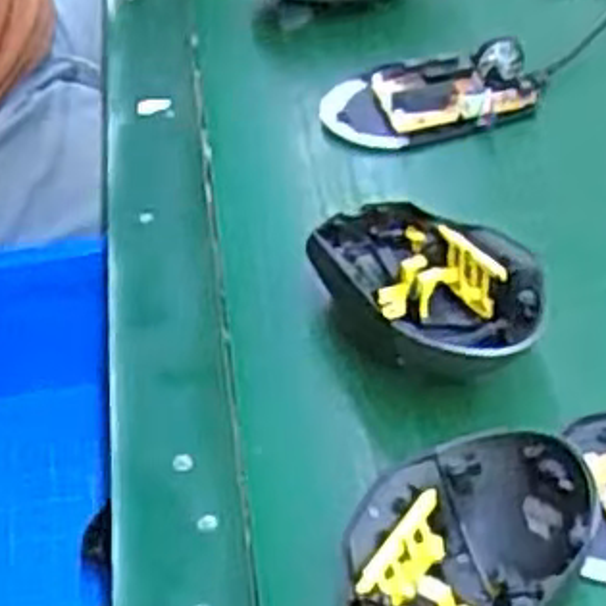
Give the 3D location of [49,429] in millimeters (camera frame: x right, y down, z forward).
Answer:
(-209, 105, 924)

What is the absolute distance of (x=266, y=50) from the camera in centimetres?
65.0

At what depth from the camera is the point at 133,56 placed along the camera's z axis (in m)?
0.672

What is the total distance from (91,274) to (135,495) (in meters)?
0.452

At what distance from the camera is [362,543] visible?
1.231ft

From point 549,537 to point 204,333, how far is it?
0.178m

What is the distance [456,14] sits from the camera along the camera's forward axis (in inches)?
25.38

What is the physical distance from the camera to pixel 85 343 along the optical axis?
2.943 feet

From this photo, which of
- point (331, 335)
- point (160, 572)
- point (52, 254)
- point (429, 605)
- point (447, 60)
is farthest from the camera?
point (52, 254)

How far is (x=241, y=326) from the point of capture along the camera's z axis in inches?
19.89

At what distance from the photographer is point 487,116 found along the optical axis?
1.872 ft

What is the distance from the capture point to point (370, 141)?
0.576 metres

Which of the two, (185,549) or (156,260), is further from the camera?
(156,260)

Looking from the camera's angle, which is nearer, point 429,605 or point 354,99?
point 429,605

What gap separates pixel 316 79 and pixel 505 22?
0.349 feet

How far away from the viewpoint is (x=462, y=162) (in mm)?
562

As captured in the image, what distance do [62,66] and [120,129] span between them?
37.1 centimetres

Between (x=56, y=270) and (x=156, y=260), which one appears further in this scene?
(x=56, y=270)

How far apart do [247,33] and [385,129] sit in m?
0.130

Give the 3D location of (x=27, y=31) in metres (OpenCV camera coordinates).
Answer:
(-0.211, -0.207, 0.881)

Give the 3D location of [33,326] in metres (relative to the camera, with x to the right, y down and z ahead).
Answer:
(-0.211, 0.018, 0.886)

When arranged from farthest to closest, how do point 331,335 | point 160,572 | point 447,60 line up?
point 447,60 > point 331,335 > point 160,572
